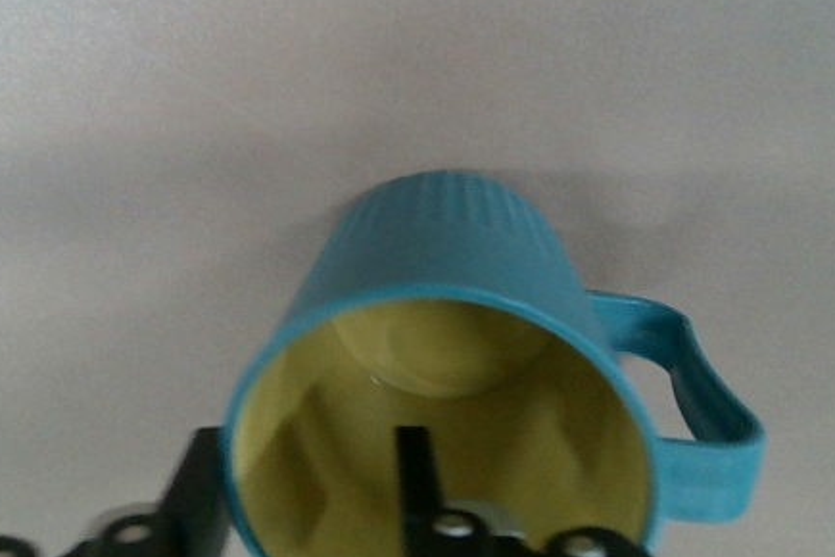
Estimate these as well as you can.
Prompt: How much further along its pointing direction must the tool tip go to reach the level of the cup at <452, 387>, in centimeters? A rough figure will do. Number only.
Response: 5

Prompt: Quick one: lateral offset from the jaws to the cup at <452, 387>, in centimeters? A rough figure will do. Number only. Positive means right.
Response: +4

